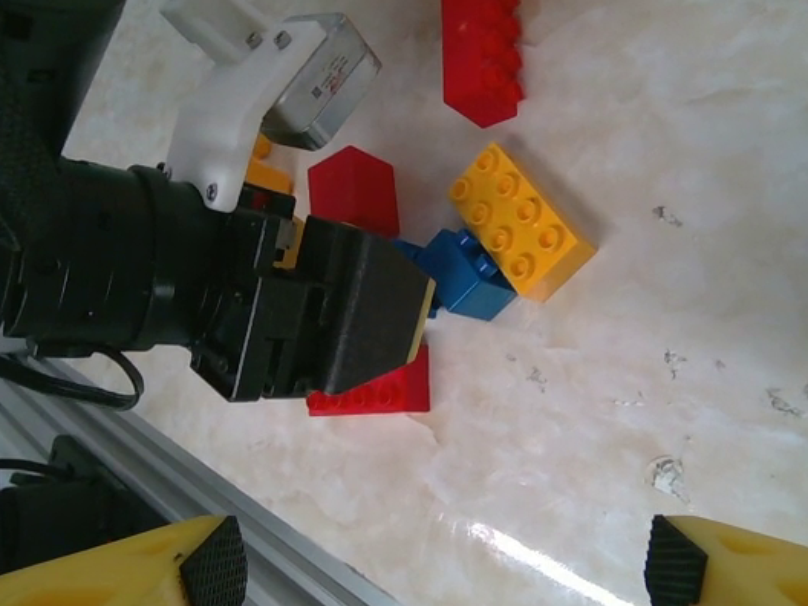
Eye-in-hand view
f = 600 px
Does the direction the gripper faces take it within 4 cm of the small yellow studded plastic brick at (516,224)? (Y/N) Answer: Y
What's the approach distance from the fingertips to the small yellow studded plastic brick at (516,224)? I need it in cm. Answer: 16.7 cm
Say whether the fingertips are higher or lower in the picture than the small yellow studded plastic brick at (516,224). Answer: lower
